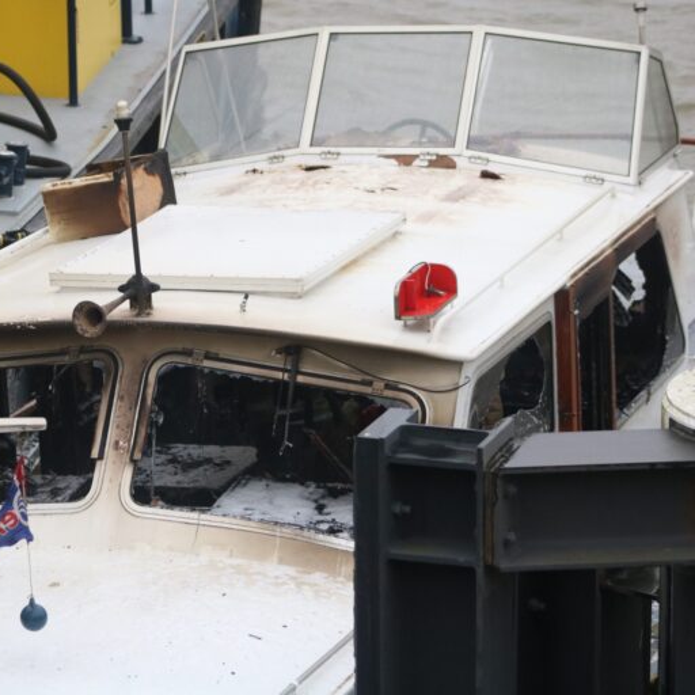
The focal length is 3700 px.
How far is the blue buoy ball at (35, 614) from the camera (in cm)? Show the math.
Edge pixels: (32, 596), (33, 632)
True size ≈ 9.3 cm
Size in pixels = √((33 − 32)² + (632 − 596)²) = 36 px
Depth = focal length × true size / size in pixels = 3700 × 9.3 / 36 = 955.8 cm
